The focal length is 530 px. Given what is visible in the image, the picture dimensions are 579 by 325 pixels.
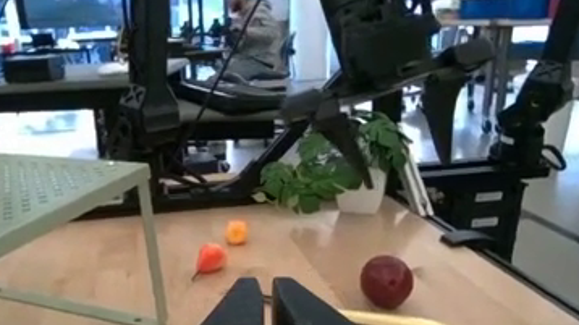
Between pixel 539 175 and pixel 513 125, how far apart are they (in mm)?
93

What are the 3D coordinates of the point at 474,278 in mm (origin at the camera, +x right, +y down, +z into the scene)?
(184, 119, 551)

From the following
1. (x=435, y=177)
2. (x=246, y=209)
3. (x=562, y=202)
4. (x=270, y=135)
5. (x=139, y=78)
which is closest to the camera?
(x=139, y=78)

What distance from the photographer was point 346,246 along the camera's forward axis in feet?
2.063

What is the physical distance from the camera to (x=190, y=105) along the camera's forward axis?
1169mm

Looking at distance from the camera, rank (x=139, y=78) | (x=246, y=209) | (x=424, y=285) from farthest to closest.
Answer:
(x=246, y=209)
(x=139, y=78)
(x=424, y=285)

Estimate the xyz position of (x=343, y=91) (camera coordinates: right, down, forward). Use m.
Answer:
(0.045, -0.062, 0.478)

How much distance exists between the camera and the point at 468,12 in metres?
4.138

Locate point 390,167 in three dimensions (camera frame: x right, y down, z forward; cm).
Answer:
(13.0, 0.8, 71.9)

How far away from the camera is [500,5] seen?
4.031 m

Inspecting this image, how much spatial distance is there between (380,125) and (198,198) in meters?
0.272

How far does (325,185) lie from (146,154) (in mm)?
262

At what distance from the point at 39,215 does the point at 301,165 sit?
455mm

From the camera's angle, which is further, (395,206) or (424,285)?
(395,206)

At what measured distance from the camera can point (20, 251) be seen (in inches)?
23.56

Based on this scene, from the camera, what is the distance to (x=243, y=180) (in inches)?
30.06

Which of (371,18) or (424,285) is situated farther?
(424,285)

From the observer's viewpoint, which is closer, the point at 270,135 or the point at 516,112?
the point at 516,112

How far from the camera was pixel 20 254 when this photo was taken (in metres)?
0.593

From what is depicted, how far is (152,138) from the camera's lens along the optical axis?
72.4 cm

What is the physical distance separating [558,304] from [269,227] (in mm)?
328

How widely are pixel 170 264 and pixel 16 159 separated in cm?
21.8

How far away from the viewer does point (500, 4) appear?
13.211 ft
